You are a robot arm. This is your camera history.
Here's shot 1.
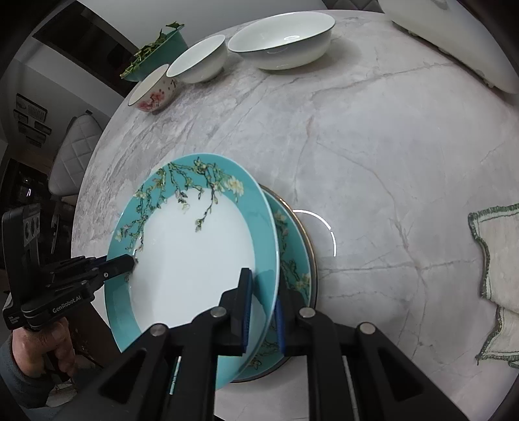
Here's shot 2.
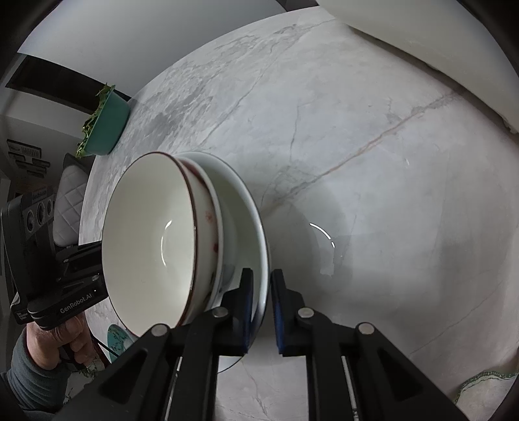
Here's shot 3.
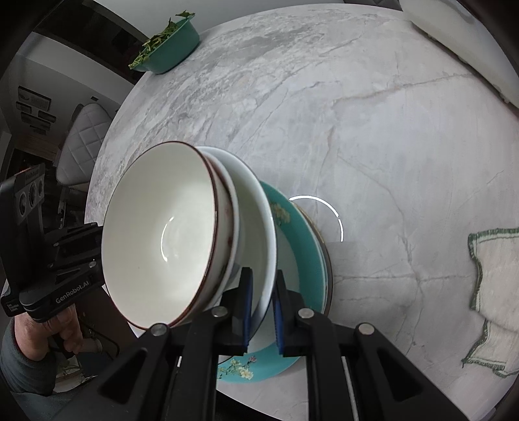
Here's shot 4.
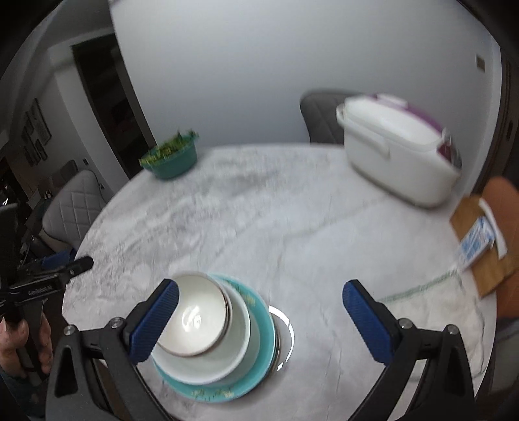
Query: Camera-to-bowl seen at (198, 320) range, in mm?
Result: 221 mm
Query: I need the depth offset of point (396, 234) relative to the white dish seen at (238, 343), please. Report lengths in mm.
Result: 142 mm
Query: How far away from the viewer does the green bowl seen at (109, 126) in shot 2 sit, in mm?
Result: 347 mm
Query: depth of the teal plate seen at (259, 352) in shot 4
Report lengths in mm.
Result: 240 mm
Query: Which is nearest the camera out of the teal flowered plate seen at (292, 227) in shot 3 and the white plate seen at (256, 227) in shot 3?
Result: The white plate
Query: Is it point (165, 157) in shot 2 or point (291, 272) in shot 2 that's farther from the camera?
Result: Point (291, 272) in shot 2
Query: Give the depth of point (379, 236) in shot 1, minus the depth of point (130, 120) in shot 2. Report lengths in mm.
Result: -242 mm
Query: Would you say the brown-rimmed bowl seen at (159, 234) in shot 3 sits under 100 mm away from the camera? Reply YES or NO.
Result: NO
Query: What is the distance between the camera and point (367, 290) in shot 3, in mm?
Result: 157 mm
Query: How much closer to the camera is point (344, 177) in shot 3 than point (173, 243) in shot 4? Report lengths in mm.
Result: 268 mm
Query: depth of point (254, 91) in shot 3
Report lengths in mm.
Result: 244 mm
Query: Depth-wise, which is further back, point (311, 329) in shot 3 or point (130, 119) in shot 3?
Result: Point (130, 119) in shot 3
